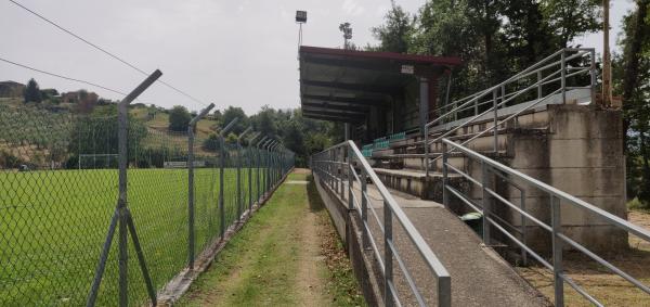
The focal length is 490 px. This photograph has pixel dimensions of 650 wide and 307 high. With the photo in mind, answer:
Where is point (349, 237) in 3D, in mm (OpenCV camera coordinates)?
(304, 1039, 6059)

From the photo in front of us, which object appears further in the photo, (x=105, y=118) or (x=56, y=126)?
(x=105, y=118)

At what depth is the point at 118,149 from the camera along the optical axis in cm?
375

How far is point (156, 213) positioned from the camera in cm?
1182

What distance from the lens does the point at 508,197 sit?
731cm

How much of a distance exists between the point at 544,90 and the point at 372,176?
85.7 ft

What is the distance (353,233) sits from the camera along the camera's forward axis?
5.48 meters

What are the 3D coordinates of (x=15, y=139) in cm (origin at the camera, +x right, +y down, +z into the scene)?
(-164, -7, 259)

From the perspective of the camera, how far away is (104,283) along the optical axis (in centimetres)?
526

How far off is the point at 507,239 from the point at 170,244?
16.4 feet

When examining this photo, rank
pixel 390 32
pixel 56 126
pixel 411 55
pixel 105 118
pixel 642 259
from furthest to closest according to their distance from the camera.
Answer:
pixel 390 32 → pixel 411 55 → pixel 642 259 → pixel 105 118 → pixel 56 126

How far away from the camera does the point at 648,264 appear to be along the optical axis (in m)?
6.69

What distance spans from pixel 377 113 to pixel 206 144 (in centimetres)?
2276

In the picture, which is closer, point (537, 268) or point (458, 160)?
point (537, 268)

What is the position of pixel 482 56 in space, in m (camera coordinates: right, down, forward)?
(9.27, -5.67, 28.61)

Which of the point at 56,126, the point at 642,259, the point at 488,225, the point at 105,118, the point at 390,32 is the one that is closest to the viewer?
the point at 56,126

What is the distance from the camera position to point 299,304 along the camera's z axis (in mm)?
4891

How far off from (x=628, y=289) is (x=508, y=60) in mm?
26986

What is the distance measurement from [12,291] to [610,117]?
8.15 metres

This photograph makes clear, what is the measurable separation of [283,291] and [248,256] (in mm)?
1896

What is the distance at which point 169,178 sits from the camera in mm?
6184

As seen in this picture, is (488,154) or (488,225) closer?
(488,225)

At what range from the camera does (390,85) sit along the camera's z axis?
22.7 m
